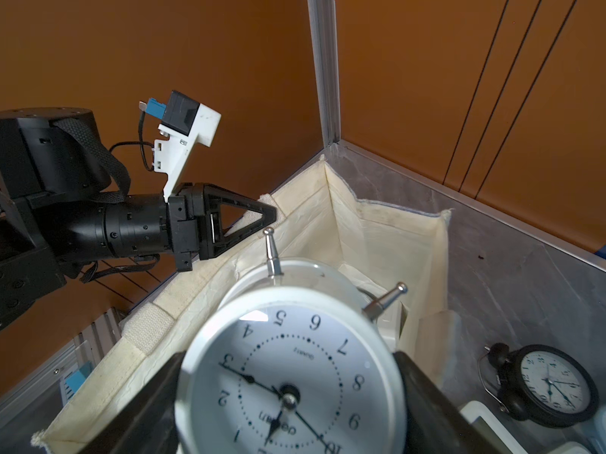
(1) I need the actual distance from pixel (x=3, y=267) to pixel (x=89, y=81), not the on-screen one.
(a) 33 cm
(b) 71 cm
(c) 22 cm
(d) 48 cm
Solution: a
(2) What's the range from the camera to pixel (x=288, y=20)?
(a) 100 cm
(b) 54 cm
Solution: b
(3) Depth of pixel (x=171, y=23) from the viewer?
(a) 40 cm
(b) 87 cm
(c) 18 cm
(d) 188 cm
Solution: a
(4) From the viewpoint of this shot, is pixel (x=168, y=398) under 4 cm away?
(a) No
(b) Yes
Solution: a
